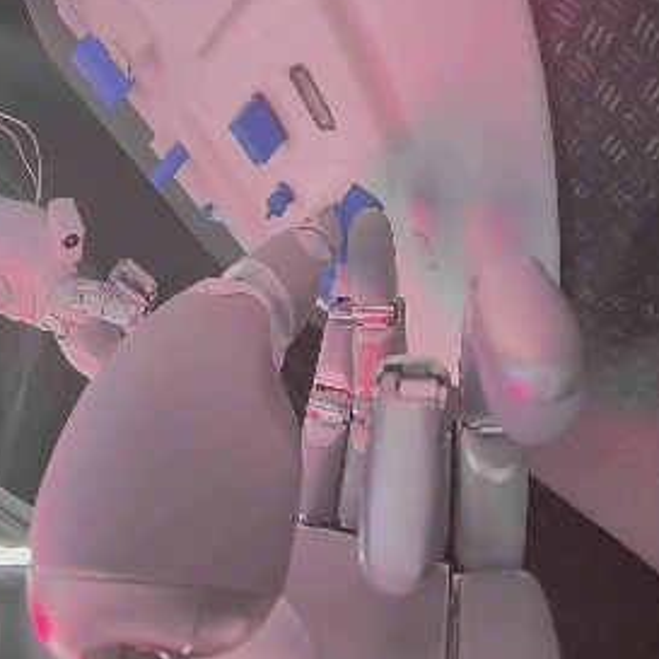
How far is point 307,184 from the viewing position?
0.577 ft

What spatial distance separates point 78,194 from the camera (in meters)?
0.74

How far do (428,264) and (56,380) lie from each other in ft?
4.05

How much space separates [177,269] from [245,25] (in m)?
0.90

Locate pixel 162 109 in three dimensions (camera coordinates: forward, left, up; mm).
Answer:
(235, 140, 156)

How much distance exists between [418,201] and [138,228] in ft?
3.07

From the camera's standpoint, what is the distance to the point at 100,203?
77.0cm

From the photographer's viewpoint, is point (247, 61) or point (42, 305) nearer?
point (247, 61)

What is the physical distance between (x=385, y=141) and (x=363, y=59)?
24 mm

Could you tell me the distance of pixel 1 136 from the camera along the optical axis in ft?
1.92

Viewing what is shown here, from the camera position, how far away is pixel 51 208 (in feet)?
0.77

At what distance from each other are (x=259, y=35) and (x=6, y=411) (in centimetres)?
141.3

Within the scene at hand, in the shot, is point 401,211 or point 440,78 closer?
point 440,78

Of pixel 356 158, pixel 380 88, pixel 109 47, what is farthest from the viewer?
pixel 109 47

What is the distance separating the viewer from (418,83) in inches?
3.50

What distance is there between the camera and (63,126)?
0.69 m

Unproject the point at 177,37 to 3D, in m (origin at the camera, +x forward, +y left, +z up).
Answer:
(0.136, 0.077, 0.128)

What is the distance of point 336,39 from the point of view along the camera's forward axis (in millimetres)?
87

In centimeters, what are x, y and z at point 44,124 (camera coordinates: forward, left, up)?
(66.0, 83.4, 51.2)

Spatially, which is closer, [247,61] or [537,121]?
[537,121]

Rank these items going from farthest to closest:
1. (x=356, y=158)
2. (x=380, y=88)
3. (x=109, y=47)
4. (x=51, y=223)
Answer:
(x=51, y=223) > (x=109, y=47) > (x=356, y=158) > (x=380, y=88)

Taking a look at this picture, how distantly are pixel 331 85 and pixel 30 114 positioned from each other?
114.0 cm

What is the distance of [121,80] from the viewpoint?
0.707ft
